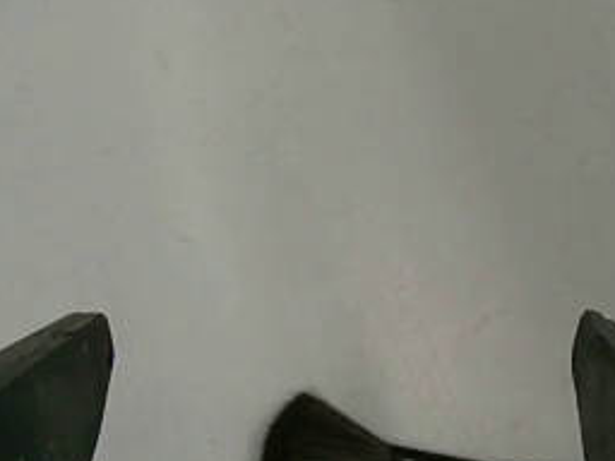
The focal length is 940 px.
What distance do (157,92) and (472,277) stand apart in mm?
121

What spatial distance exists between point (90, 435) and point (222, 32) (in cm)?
20.0

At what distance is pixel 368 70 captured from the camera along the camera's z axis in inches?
12.46

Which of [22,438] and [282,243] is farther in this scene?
[282,243]

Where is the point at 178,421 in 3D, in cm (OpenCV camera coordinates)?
(-4.0, 6.0, 29.8)

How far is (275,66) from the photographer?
1.042 ft

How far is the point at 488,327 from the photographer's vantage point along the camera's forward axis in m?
0.30

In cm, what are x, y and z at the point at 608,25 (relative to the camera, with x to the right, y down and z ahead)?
(10.4, -7.1, 31.7)

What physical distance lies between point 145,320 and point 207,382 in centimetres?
2.8

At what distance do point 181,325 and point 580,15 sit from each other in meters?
0.17

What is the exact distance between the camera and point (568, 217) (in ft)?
1.00

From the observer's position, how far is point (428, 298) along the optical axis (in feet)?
0.99

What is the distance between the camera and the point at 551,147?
12.20 inches

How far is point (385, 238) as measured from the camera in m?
0.31

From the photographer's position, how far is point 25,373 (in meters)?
0.12

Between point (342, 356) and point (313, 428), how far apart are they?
0.03 metres

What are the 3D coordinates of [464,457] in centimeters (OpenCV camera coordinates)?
(5.0, 7.1, 29.2)

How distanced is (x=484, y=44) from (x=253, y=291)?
114 millimetres

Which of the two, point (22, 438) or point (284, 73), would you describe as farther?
point (284, 73)

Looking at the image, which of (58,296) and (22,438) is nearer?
(22,438)

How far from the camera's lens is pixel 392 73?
31.6 centimetres
